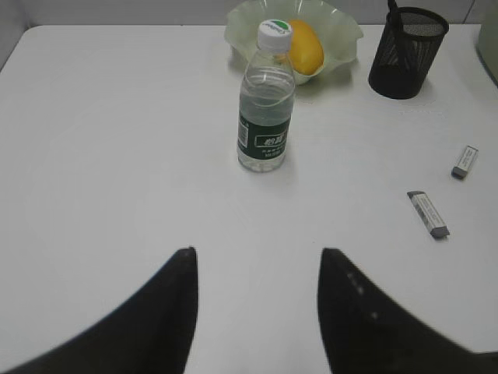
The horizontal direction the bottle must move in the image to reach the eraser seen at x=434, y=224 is right.
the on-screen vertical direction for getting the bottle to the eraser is down
